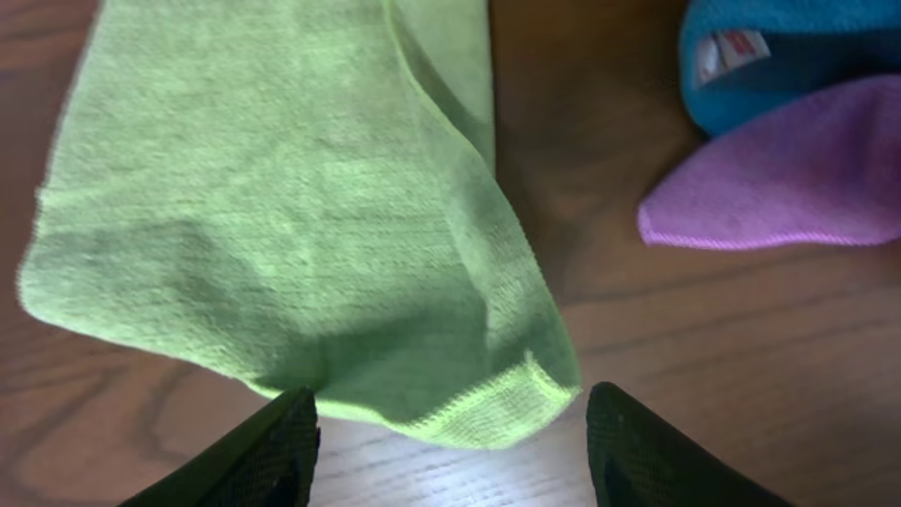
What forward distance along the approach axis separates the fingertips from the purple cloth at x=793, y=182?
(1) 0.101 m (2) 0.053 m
1
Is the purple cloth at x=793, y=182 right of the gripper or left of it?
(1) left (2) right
2
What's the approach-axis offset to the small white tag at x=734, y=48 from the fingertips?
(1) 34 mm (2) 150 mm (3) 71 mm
2
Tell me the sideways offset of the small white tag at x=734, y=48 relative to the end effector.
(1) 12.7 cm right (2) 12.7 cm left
1
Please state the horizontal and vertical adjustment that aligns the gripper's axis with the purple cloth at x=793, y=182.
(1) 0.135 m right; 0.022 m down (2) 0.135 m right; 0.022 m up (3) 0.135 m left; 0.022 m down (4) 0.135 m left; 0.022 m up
2
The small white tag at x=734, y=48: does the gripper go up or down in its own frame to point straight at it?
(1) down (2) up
2
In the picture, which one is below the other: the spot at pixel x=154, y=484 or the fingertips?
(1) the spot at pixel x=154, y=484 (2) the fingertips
1
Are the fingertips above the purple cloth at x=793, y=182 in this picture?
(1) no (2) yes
1
